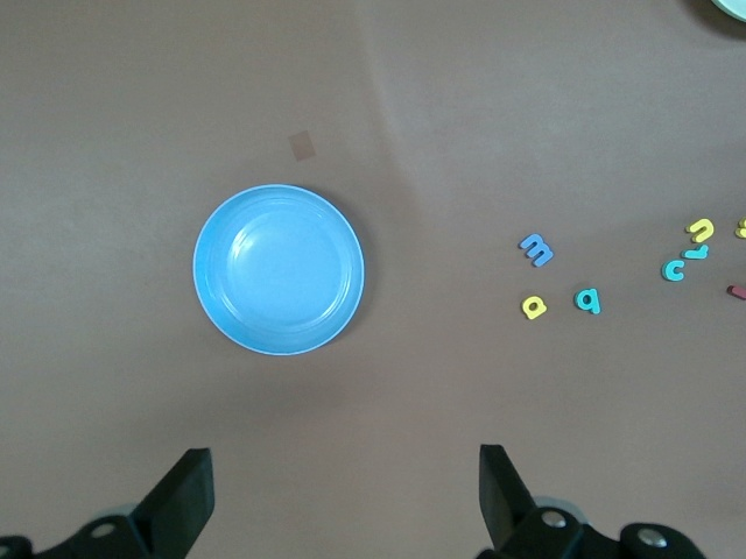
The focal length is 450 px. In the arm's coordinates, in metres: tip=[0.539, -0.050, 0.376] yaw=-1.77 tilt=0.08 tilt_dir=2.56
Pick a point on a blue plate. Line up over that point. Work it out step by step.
Blue plate: at (278, 255)
Spot straight below the gripper: (378, 283)
Offset right in the image ~ -0.118 m
Offset up in the image ~ 0.036 m
Image right, in the arm's axes = (cos(yaw), sin(yaw)) = (cos(-1.77), sin(-1.77)) = (-0.198, -0.980)
Image up, in the arm's axes = (-sin(yaw), cos(yaw)) = (0.980, -0.198)
Move = offset right * image right + offset up * image up = -0.118 * (-0.198, -0.980) + 0.036 * (0.980, -0.198) = (0.059, 0.109) m
Target = tip + move = (0.539, -0.050) + (0.059, 0.109) = (0.598, 0.059) m
Distance to move = sqrt(0.059**2 + 0.109**2) = 0.124 m
Already lined up (within 0.02 m)? 0.124 >= 0.02, so no
